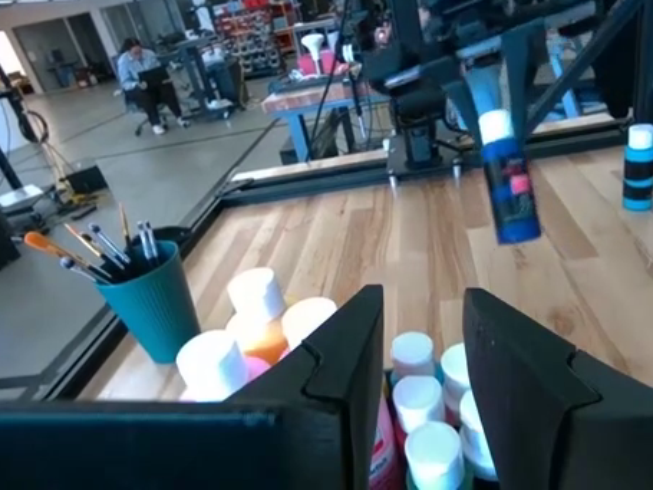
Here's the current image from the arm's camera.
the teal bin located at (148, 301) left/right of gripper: left
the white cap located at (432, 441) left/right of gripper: right
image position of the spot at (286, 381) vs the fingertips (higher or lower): lower
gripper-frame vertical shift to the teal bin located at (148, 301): down by 15.0 cm
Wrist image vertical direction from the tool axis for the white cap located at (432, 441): down
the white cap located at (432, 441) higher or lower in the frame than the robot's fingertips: lower
